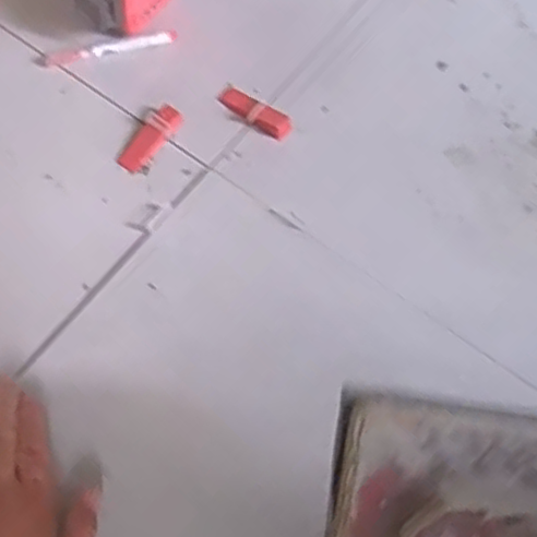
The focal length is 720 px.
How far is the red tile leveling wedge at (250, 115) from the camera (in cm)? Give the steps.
Opposite edges: (219, 94), (290, 131)
Actual span across the view ≈ 7.6 cm
Apparent span = sqrt((290 - 219)^2 + (131 - 94)^2) = 80 px
Depth = focal length * actual span / apparent span = 720 * 7.6 / 80 = 68.4 cm
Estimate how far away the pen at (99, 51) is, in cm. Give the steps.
Opposite edges: (38, 63), (176, 33)
Actual span across the view ≈ 14.0 cm
Apparent span = sqrt((176 - 38)^2 + (63 - 33)^2) = 141 px
Depth = focal length * actual span / apparent span = 720 * 14.0 / 141 = 71.5 cm
